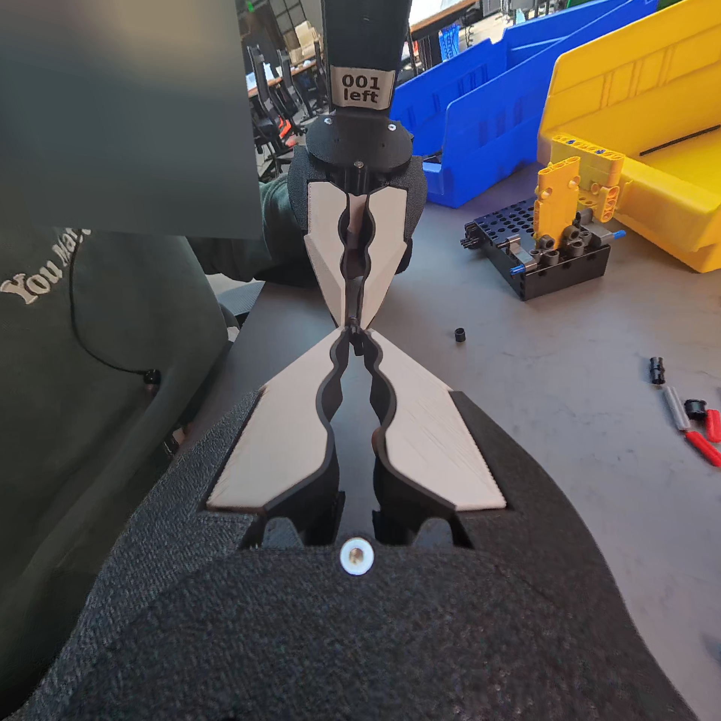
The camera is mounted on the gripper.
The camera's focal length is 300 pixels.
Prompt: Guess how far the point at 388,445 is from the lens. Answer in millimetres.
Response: 77 mm.

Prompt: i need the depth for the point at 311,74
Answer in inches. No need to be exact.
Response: 188 in.

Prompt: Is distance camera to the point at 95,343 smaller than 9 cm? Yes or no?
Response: No.

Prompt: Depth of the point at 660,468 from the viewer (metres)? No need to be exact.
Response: 0.14 m.

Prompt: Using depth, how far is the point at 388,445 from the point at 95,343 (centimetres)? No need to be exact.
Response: 24 cm.

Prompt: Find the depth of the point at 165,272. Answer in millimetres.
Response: 268 mm.

